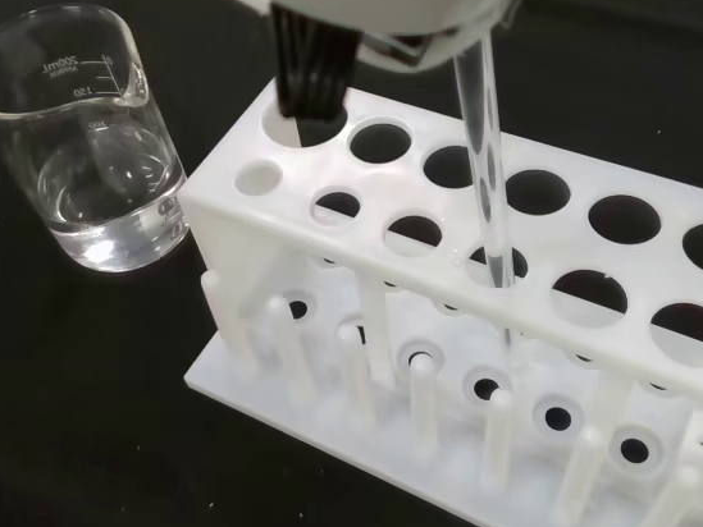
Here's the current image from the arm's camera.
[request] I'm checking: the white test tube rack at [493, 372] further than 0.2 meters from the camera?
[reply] yes
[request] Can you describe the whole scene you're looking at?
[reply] A white plastic rack with rows of holes and upright pegs stands on a black surface. To its left is a clear glass beaker with some clear liquid in it. A transparent tube-like object reaches down into one of the rack's holes from the top of the view.
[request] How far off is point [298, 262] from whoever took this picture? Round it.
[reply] 0.34 meters
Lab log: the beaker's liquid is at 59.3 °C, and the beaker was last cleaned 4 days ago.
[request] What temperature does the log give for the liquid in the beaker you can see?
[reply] The log gives it as 59.3 °C.
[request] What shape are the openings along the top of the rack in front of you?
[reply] The openings are round.
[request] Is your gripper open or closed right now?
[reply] Closed, or nearly so
